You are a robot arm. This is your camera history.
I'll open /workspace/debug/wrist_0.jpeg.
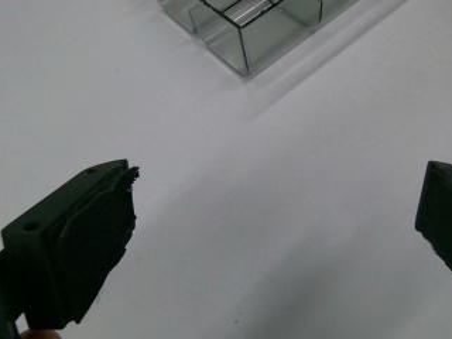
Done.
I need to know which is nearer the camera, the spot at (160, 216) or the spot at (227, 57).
The spot at (160, 216)
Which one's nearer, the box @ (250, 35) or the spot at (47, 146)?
The box @ (250, 35)
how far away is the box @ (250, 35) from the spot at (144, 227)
0.120 m
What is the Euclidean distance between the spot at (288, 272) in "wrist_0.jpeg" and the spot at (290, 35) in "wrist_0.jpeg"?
0.141 m
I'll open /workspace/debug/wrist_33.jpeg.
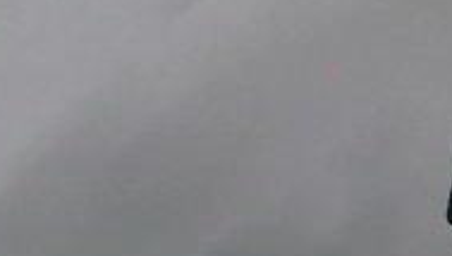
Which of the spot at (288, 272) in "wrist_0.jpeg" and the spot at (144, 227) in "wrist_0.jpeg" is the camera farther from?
The spot at (144, 227) in "wrist_0.jpeg"
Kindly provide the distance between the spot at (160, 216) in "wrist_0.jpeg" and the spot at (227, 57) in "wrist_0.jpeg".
0.116 m
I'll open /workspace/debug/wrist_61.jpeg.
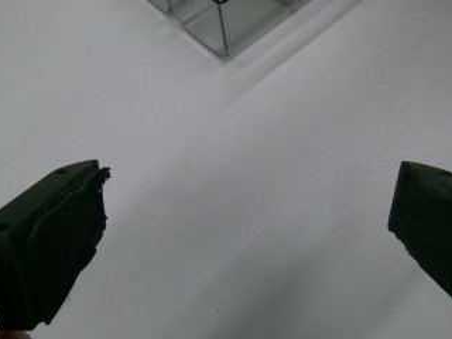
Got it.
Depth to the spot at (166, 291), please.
0.141 m
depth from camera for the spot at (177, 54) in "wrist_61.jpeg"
0.201 m
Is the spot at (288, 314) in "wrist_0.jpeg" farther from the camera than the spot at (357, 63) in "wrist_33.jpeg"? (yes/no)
No
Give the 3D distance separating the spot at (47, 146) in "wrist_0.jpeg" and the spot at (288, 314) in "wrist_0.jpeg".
0.183 m
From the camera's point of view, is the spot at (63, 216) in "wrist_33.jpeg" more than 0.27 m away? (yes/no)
No
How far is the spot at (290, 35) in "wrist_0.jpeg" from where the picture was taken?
0.189 m
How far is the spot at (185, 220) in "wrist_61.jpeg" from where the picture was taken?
0.154 m
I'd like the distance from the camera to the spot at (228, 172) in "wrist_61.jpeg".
0.162 m
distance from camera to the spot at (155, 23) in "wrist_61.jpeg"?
0.216 m
